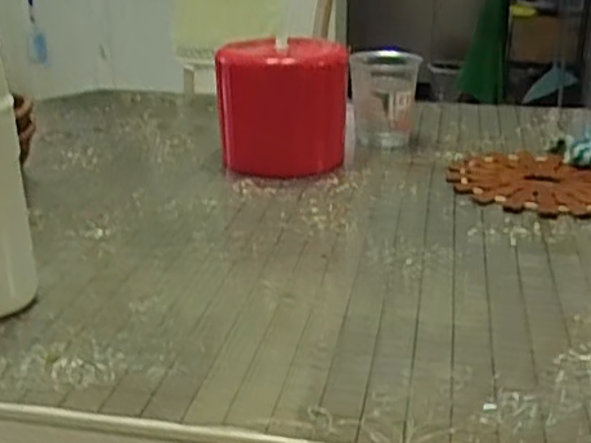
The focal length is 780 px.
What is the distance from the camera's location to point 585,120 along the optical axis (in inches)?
43.27

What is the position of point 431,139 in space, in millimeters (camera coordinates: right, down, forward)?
(181, -109, 1030)

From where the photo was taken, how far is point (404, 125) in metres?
1.000

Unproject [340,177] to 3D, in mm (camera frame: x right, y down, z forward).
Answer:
(50, -49, 857)

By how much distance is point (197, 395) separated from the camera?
1.593ft

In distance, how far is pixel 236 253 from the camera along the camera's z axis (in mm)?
687

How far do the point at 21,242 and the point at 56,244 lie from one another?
0.429ft

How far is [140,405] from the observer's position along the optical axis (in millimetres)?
474

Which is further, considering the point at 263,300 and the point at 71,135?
the point at 71,135

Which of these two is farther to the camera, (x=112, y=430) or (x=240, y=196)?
(x=240, y=196)

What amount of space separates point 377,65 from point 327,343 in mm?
511

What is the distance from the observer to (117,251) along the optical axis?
0.690 meters

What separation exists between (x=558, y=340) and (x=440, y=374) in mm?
98

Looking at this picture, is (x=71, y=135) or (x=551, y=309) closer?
(x=551, y=309)

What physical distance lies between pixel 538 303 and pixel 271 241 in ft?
0.798

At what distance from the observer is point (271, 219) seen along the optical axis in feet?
2.452

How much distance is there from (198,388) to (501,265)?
29.2 centimetres

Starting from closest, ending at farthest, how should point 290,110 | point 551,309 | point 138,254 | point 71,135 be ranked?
1. point 551,309
2. point 138,254
3. point 290,110
4. point 71,135

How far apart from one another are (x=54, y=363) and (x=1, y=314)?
8.5cm

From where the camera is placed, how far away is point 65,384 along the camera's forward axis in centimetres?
49.6

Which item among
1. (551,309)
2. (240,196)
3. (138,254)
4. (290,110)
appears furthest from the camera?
(290,110)

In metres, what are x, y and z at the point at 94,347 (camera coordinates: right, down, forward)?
(-0.140, 0.087, 0.539)

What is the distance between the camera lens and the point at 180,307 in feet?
1.941
